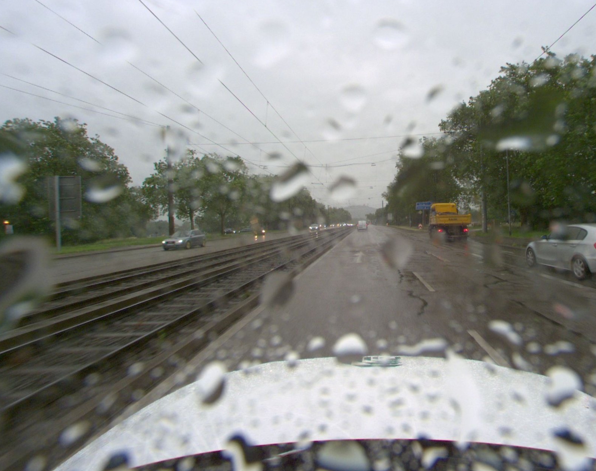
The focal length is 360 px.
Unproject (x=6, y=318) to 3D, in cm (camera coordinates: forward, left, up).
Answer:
(869, 573, -162)

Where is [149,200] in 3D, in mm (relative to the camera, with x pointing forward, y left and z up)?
(49496, 17855, 4455)

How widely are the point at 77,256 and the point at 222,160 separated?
37064 mm

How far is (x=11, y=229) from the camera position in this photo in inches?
1634

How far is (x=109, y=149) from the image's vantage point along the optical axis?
55336mm

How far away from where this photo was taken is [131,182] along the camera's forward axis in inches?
2212

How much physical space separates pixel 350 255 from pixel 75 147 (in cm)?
4479

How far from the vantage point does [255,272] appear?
1346cm

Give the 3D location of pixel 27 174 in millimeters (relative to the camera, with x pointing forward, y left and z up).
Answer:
(46246, 28983, 6751)

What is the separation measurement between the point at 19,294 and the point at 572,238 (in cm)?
1412

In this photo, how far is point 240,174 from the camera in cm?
6486

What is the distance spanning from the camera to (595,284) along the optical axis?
726 centimetres

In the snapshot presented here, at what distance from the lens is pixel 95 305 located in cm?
926

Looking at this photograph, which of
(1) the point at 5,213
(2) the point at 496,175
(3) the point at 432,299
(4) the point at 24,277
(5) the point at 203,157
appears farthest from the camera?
(5) the point at 203,157

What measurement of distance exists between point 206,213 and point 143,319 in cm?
4987

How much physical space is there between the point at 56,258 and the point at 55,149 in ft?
86.7

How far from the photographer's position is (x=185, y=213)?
53620 millimetres

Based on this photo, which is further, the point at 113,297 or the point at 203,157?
the point at 203,157

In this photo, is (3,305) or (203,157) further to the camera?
(203,157)

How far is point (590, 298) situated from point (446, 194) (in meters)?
59.8

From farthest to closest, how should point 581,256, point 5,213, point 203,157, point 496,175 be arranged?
point 203,157, point 5,213, point 496,175, point 581,256

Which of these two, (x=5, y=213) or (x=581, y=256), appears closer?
(x=581, y=256)

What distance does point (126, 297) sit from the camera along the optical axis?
9002mm
